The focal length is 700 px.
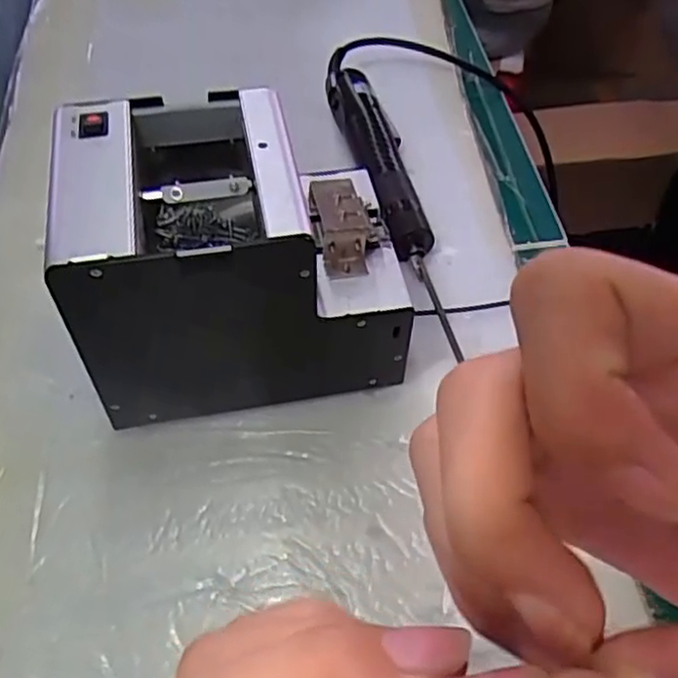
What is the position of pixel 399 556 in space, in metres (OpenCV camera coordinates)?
(0.033, 0.119, 0.382)

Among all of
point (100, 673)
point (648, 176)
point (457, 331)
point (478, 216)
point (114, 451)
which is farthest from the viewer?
point (648, 176)

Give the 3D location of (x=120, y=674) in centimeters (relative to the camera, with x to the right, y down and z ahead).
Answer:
(-10.8, 16.6, 34.6)

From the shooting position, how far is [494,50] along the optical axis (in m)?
1.202

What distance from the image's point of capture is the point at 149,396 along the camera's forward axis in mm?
407

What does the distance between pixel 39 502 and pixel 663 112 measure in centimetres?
113.3

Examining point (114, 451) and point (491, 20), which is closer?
point (114, 451)

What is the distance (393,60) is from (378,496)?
419 mm

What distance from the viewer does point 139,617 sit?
36.4 centimetres

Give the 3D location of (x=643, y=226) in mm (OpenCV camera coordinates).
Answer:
(531, -196, 1215)

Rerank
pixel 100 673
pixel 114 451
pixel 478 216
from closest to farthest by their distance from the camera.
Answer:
pixel 100 673, pixel 114 451, pixel 478 216

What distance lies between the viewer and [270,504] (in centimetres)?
39.9

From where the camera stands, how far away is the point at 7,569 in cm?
37.8

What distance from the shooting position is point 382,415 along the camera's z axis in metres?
0.436

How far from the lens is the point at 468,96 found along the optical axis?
0.639m

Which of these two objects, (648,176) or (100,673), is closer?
(100,673)

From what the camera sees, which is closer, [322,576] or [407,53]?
[322,576]

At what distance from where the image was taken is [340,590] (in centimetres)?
37.0

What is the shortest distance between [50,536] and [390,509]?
0.191 metres

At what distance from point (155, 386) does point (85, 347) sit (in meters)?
0.053

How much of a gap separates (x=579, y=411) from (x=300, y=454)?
1.074 feet

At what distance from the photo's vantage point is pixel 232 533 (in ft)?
1.278

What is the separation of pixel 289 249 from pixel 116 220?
3.21 inches
